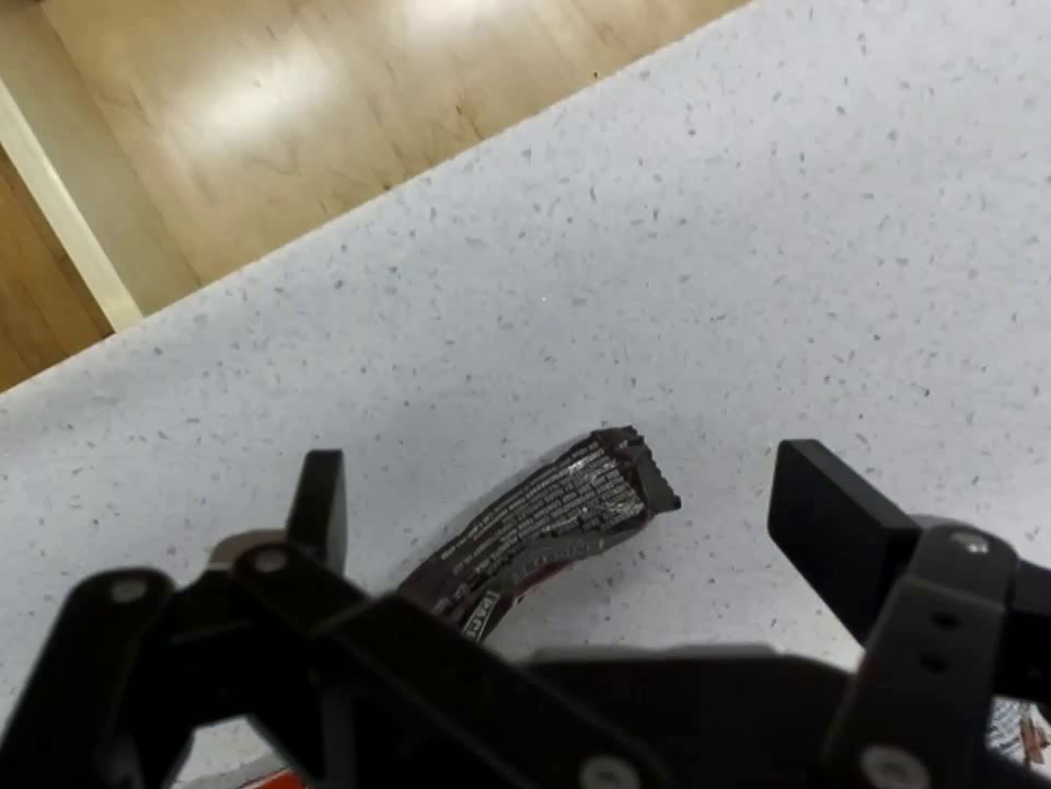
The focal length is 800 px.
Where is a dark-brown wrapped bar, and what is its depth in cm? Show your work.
Location: (545, 527)
Endpoints: (507, 491), (561, 570)
Apparent size = sqrt((561 - 507)^2 + (570 - 491)^2) = 96 px
Actual size ≈ 3.0 cm
Depth = focal length * actual size / apparent size = 800 * 3.0 / 96 = 25.0 cm
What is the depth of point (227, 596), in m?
0.114
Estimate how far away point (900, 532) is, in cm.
12.6
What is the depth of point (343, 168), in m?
0.377
